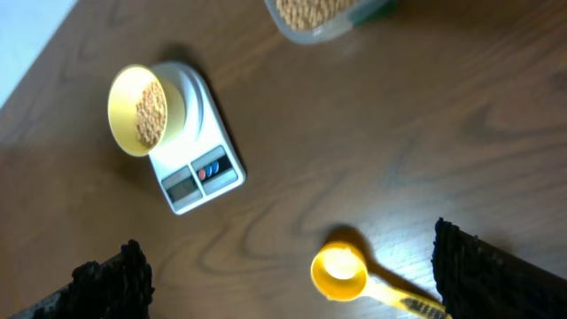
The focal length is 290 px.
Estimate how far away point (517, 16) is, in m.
0.26
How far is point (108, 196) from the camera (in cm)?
57.1
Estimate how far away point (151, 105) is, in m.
0.42
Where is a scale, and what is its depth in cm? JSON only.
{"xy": [196, 163], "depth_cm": 42.9}
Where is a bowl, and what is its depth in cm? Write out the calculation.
Location: (133, 79)
Edge pixels: (119, 71), (164, 144)
Apparent span = sqrt((164 - 119)**2 + (144 - 71)**2) = 86 px
Physical span ~ 12.1 cm
Depth = focal length * physical span / apparent span = 290 * 12.1 / 86 = 40.8 cm
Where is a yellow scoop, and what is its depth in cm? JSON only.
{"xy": [343, 282], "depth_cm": 34.6}
